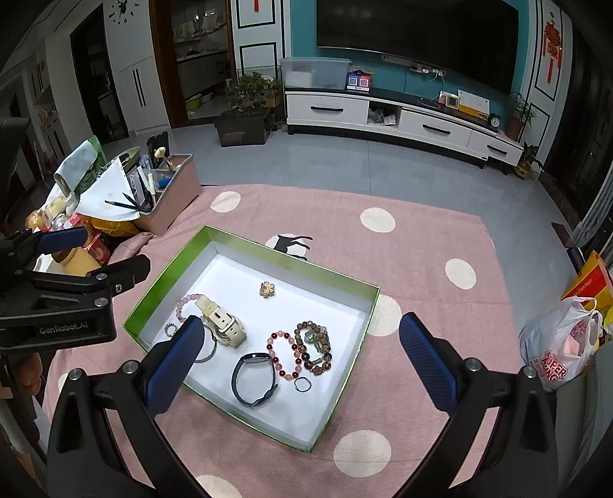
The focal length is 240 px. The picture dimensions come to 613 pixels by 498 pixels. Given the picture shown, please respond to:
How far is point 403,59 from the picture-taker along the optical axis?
1268 millimetres

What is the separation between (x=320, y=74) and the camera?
1.32 meters

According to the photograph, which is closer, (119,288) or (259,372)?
(119,288)

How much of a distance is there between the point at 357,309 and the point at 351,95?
156.2 cm

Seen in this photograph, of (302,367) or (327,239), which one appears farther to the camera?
(327,239)

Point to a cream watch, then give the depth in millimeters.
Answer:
(224, 324), 264 millimeters

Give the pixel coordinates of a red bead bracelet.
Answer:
(286, 354)

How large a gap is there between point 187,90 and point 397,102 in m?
2.53

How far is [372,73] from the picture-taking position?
136.7 centimetres

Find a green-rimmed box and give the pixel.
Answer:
(347, 368)

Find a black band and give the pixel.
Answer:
(255,379)

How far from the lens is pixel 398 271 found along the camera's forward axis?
376 mm

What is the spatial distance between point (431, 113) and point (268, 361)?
1.80 m

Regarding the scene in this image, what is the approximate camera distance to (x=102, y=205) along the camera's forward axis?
1.069ft

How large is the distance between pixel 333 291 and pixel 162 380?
0.889 ft

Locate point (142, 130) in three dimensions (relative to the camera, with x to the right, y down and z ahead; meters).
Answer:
(-1.974, -1.459, 2.122)

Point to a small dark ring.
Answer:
[303,384]

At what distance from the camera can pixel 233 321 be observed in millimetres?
269

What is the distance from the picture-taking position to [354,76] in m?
1.34

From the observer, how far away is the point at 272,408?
24.4cm

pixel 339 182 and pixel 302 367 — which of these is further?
pixel 339 182

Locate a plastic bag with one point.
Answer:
(563, 345)

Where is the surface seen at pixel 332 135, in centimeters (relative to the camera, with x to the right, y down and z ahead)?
(23.1, -88.8, 168.9)
